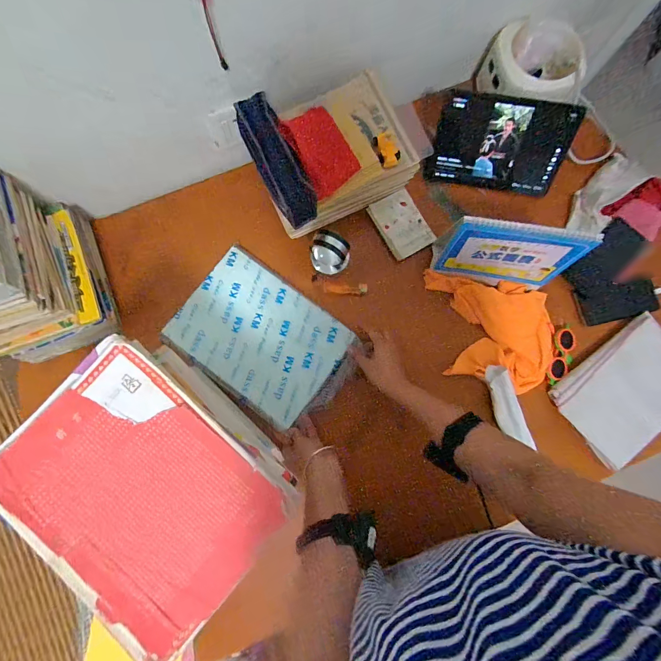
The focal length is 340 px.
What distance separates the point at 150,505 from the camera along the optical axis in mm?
371

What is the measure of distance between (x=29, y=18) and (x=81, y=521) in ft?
2.758

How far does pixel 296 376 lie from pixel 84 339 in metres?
0.389

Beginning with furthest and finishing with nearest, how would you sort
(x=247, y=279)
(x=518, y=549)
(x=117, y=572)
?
(x=247, y=279)
(x=117, y=572)
(x=518, y=549)

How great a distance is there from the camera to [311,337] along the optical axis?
63.2 centimetres

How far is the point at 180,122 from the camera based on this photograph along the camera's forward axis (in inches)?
27.64

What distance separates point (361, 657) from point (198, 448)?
24.1 centimetres

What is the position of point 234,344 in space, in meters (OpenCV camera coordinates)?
(-0.177, 0.025, 0.626)

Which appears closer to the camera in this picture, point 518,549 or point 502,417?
point 518,549

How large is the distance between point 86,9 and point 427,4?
2.169 feet

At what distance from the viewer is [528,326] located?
62.7cm

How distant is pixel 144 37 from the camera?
625 millimetres

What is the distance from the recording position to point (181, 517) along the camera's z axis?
14.56 inches

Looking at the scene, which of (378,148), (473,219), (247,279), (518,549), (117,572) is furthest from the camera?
(247,279)

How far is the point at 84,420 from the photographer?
1.250 ft

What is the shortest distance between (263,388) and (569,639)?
49.5 cm

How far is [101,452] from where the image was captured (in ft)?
1.234

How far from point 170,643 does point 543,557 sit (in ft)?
1.181

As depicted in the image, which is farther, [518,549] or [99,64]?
[99,64]

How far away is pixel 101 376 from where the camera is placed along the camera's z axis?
0.390m

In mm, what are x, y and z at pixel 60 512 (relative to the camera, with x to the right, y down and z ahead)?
(-285, 192, 358)

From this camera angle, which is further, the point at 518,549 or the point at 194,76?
the point at 194,76

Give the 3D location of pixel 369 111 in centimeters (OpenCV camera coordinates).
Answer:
(6.9, -38.6, 59.9)
